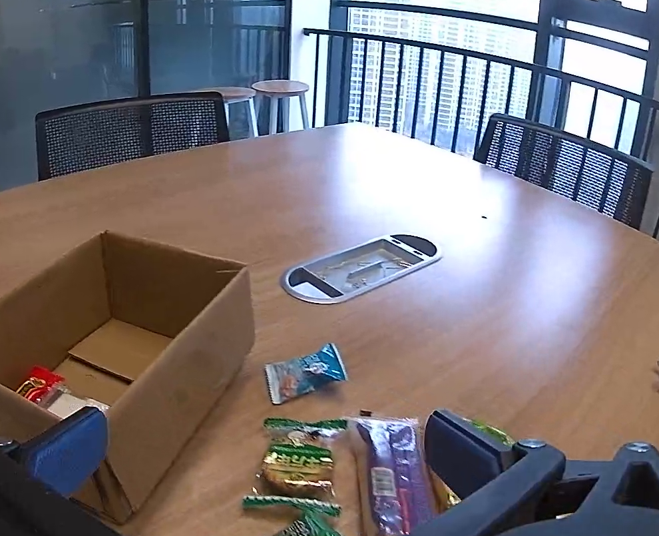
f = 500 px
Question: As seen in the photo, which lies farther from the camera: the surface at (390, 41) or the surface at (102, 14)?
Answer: The surface at (390, 41)

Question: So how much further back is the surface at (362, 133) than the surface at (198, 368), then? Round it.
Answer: 36 in

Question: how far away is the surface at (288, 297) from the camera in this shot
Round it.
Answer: 22 in

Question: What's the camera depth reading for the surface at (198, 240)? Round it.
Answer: 26 in

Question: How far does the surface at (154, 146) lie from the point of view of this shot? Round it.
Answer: 43 in

